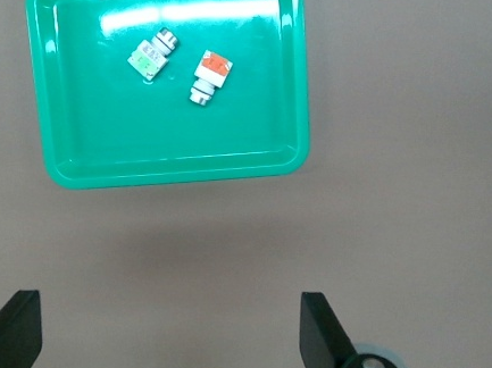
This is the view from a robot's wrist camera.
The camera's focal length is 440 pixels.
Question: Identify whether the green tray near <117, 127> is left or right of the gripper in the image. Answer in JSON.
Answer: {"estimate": "left"}

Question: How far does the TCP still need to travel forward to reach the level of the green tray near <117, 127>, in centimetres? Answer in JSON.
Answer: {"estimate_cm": 41.3}

